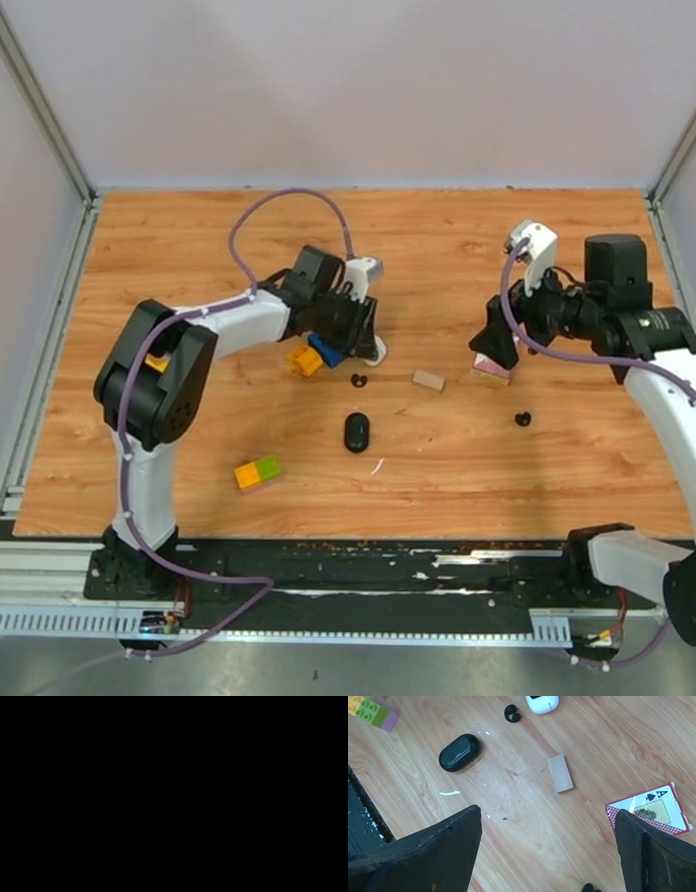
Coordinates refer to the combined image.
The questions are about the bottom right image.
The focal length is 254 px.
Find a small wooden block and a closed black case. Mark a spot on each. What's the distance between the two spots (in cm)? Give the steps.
Small wooden block: pixel (560, 773), depth ≈ 34.9 cm
Closed black case: pixel (461, 751), depth ≈ 36.2 cm
Difference across the image ≈ 14.6 cm
Depth difference = 36.2 - 34.9 = 1.3 cm
Total distance = sqrt(difference across the image^2 + depth difference^2) = sqrt(14.6^2 + 1.3^2) = 14.7 cm
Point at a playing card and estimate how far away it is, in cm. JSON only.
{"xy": [649, 812], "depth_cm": 31.9}
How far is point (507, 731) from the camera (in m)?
0.381
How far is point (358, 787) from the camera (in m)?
0.409
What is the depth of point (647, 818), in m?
0.319
